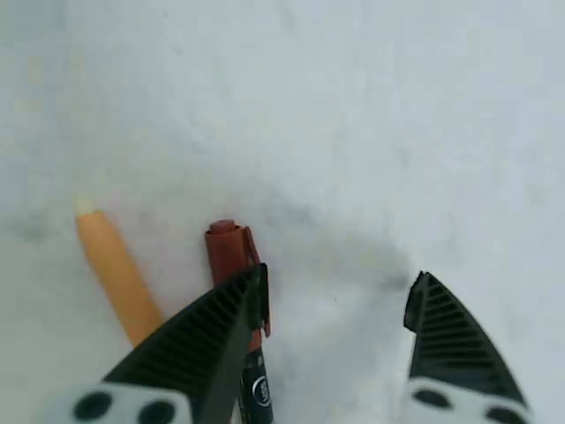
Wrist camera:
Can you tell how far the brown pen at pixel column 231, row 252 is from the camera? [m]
Looks like 0.130 m.
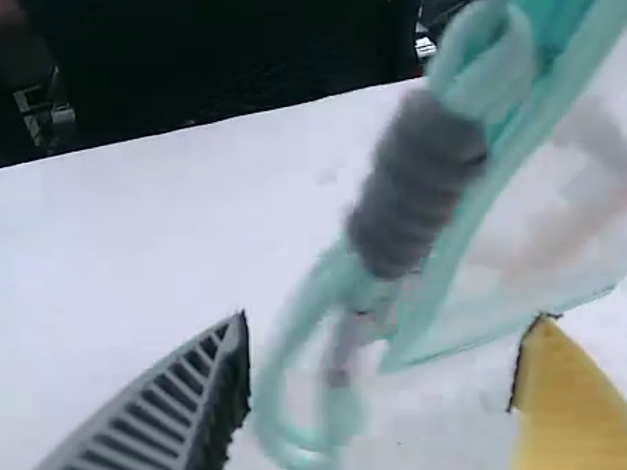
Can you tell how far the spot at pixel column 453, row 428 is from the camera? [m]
Looks like 0.290 m.
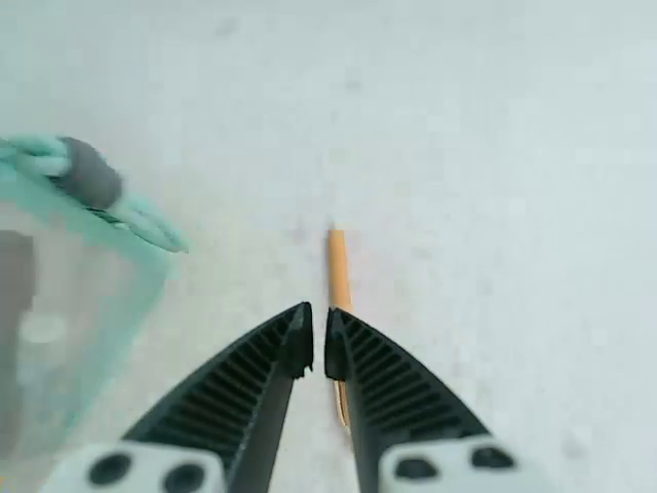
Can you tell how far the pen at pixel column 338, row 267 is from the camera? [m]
Looks like 0.316 m.
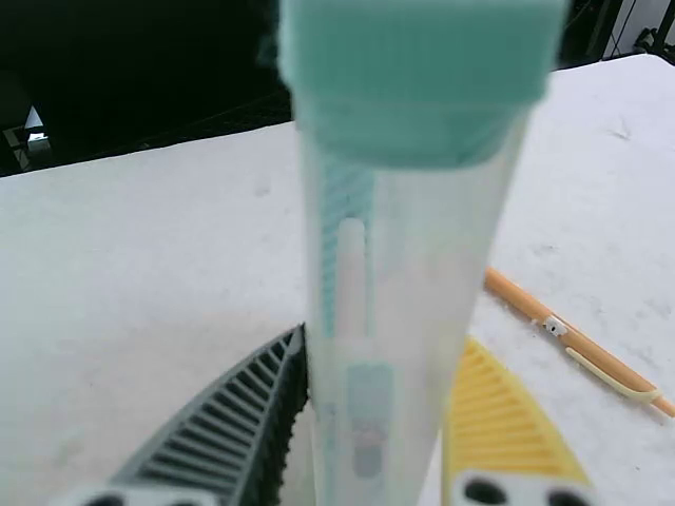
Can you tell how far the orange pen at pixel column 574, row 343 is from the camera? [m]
Looks like 0.279 m.
